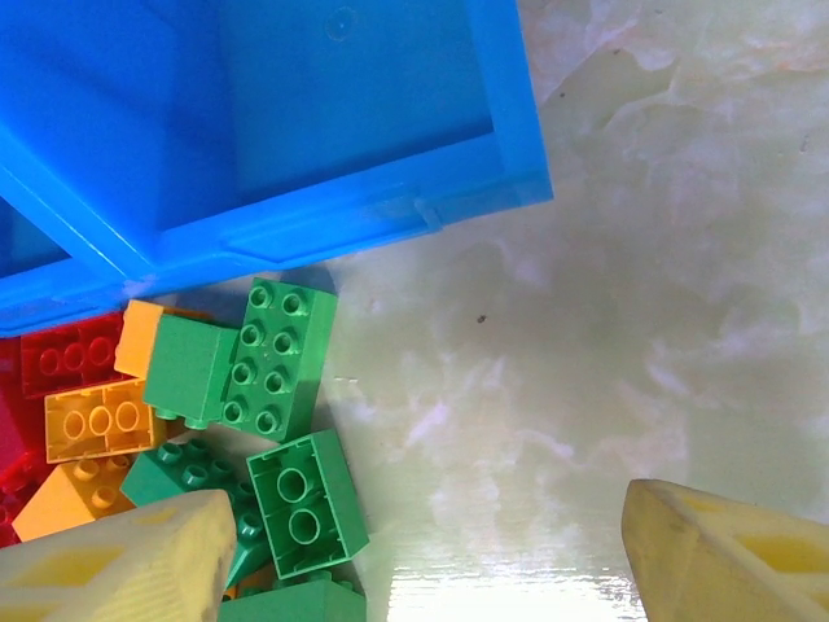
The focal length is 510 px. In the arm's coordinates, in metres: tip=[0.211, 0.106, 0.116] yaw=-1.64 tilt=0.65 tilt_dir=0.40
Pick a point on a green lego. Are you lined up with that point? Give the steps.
Green lego: at (303, 485)
Spot straight below the gripper: (517, 441)
Gap right in the image ≈ -0.083 m
Gap up in the image ≈ -0.017 m
Image right, in the arm's axes = (cos(yaw), sin(yaw)) = (cos(-1.64), sin(-1.64)) = (-0.069, -0.998)
Image up, in the arm's axes = (-sin(yaw), cos(yaw)) = (0.998, -0.069)
Move = gap right * image right + gap up * image up = -0.083 * (-0.069, -0.998) + (-0.017) * (0.998, -0.069) = (-0.011, 0.084) m
Target = tip + move = (0.211, 0.106) + (-0.011, 0.084) = (0.200, 0.190) m
Length of the move = sqrt((-0.011)^2 + 0.084^2) = 0.085 m
Lined up (within 0.02 m)? 0.085 >= 0.02, so no
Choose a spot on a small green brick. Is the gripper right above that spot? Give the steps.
Small green brick: at (320, 599)
Spot straight below the gripper: (517, 441)
Gap right in the image ≈ -0.068 m
Gap up in the image ≈ -0.054 m
Image right, in the arm's axes = (cos(yaw), sin(yaw)) = (cos(-1.64), sin(-1.64)) = (-0.069, -0.998)
Image up, in the arm's axes = (-sin(yaw), cos(yaw)) = (0.998, -0.069)
Move = gap right * image right + gap up * image up = -0.068 * (-0.069, -0.998) + (-0.054) * (0.998, -0.069) = (-0.049, 0.072) m
Target = tip + move = (0.211, 0.106) + (-0.049, 0.072) = (0.162, 0.178) m
Length of the move = sqrt((-0.049)^2 + 0.072^2) = 0.087 m
Lined up (within 0.02 m)? 0.087 >= 0.02, so no
